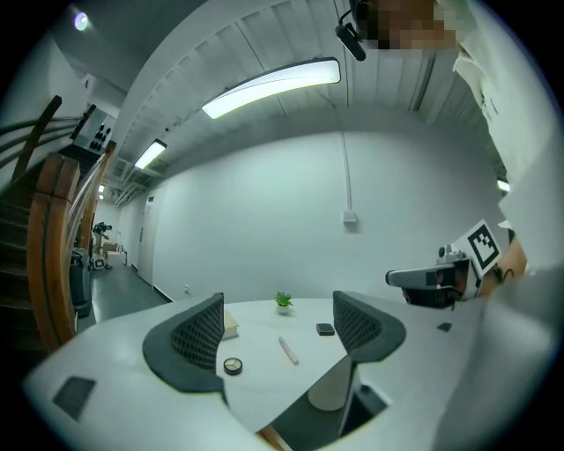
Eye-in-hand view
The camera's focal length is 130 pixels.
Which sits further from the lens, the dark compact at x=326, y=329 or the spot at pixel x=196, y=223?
spot at pixel x=196, y=223

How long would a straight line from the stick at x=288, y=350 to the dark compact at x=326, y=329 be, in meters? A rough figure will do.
0.20

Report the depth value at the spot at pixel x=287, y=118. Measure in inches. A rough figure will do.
53

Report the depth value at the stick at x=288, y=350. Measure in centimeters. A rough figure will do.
34

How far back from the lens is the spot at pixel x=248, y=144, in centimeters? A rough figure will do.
148

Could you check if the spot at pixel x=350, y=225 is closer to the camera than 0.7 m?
no

